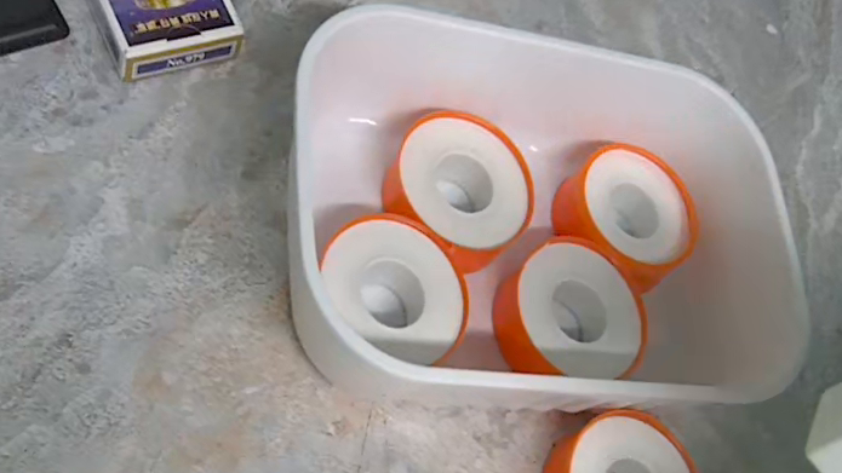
Would cropping away the right half of this picture keep the orange-sided roll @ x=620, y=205 in view? Answer in JSON.
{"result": "no"}
If a marble started at the orange-sided roll and rolled straight toward the right edge of the photo, would it cross the photo's centre line? Answer in JSON.
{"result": "no"}
